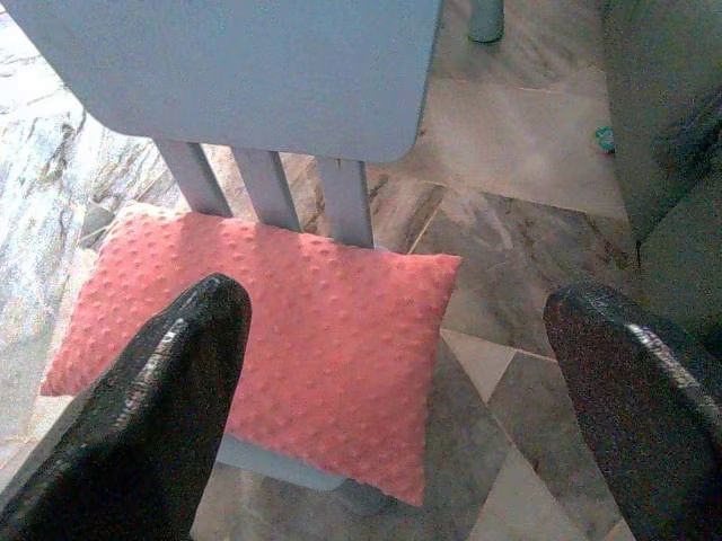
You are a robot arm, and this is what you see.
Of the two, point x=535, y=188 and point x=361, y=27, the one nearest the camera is point x=361, y=27.
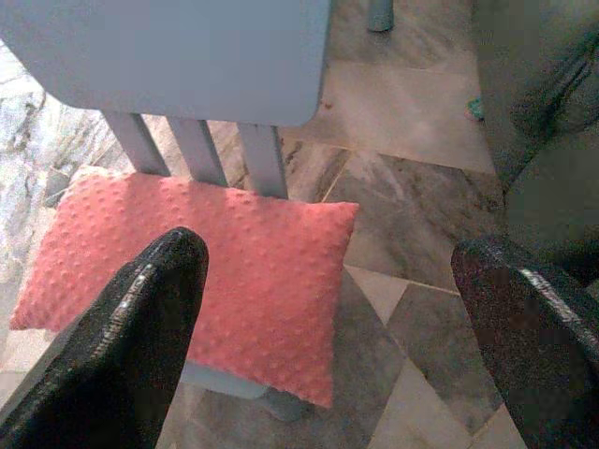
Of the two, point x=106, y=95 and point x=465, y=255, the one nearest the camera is point x=465, y=255.
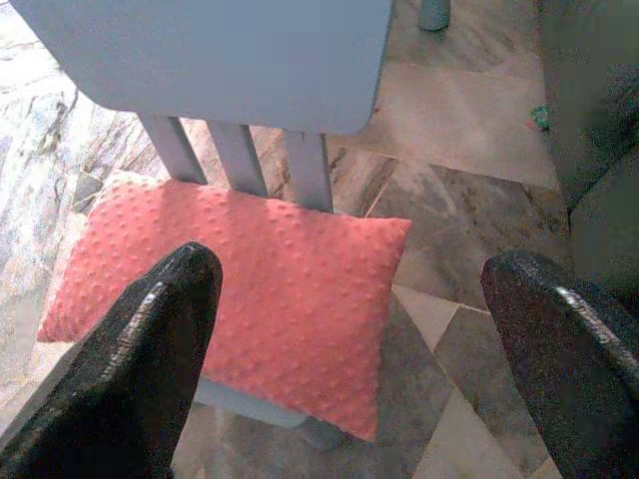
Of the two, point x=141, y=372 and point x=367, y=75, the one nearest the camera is point x=141, y=372.
